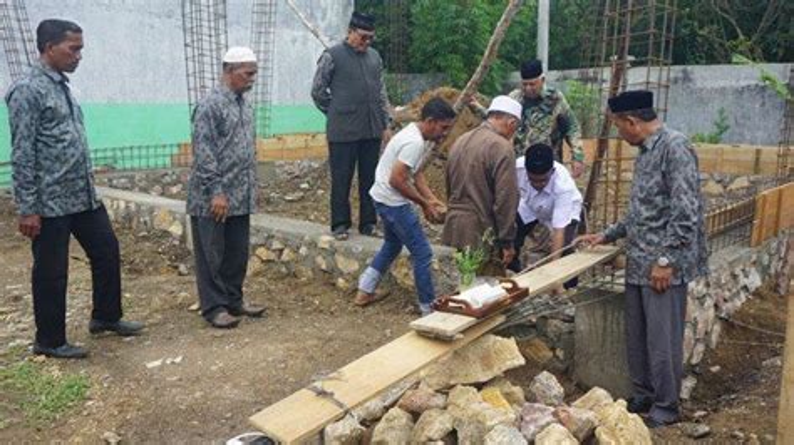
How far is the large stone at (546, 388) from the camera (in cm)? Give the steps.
Edge pixels: (528, 388), (564, 388)
Real span ≈ 17.4 cm
Span in pixels = 564 − 528 = 36 px
Focal length ≈ 740 px
Distance = focal length × real span / span in pixels = 740 × 17.4 / 36 = 357.7 cm
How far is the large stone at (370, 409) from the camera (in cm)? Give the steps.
Edge pixels: (357, 418), (384, 403)
Real span ≈ 14.4 cm
Span in pixels = √((384 − 357)² + (418 − 403)²) = 31 px
Distance = focal length × real span / span in pixels = 740 × 14.4 / 31 = 343.7 cm
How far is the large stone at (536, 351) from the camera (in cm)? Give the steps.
Edge pixels: (523, 339), (547, 364)
Real span ≈ 22.0 cm
Span in pixels = √((547 − 523)² + (364 − 339)²) = 35 px
Distance = focal length × real span / span in pixels = 740 × 22.0 / 35 = 465.1 cm
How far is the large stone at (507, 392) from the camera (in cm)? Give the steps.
Edge pixels: (491, 379), (524, 403)
Real span ≈ 18.7 cm
Span in pixels = √((524 − 491)² + (403 − 379)²) = 41 px
Distance = focal length × real span / span in pixels = 740 × 18.7 / 41 = 337.5 cm
